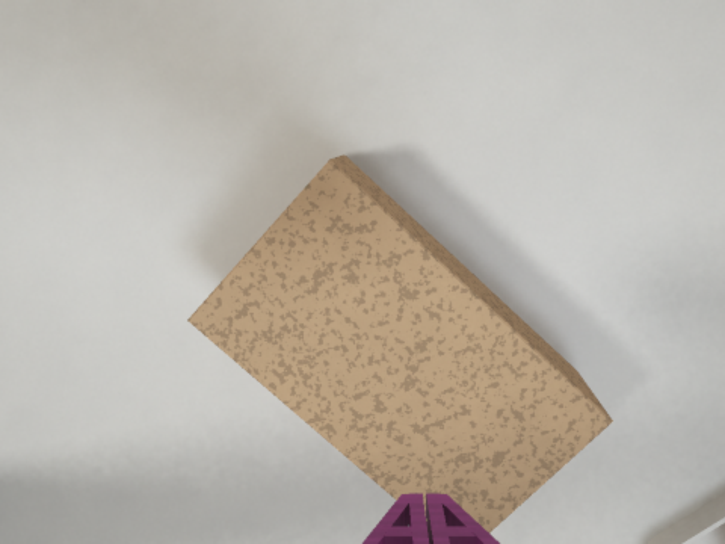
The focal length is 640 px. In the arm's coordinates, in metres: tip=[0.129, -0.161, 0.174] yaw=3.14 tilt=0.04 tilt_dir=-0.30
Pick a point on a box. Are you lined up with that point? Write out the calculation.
Box: pixel (399, 351)
Where the gripper would land: (417, 341)
Gap right in the image ~ -0.007 m
Gap up in the image ~ -0.004 m
Image right, in the arm's axes = (cos(yaw), sin(yaw)) = (cos(3.14), sin(3.14)) = (-1.000, 0.002)
Image up, in the arm's axes = (-sin(yaw), cos(yaw)) = (-0.002, -1.000)
Move = gap right * image right + gap up * image up = -0.007 * (-1.000, 0.002) + (-0.004) * (-0.002, -1.000) = (0.007, 0.004) m
New position = tip + move = (0.129, -0.161) + (0.007, 0.004) = (0.136, -0.157) m
Distance to move = sqrt(0.007**2 + 0.004**2) = 0.008 m
Lined up (within 0.02 m)? 0.008 < 0.02, so yes
